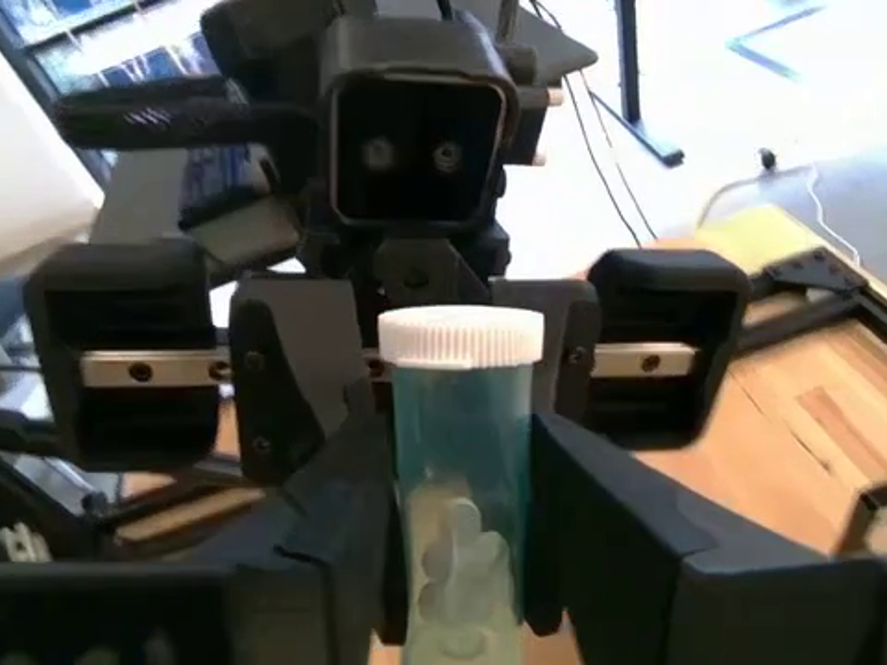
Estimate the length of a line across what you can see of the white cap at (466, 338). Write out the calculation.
Real size ≈ 2.6 cm
Opposite edges: (379, 338), (542, 338)
Size in the image = 542 - 379 = 163 px
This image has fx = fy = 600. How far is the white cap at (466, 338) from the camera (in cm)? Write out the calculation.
Distance from the camera = focal length × real size / size in the image = 600 × 2.6 / 163 = 9.6 cm
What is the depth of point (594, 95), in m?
2.728
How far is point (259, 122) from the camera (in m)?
0.206
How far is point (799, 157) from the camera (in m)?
2.061
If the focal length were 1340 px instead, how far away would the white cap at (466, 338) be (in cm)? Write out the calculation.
Distance from the camera = focal length × real size / size in the image = 1340 × 2.6 / 163 = 21.4 cm
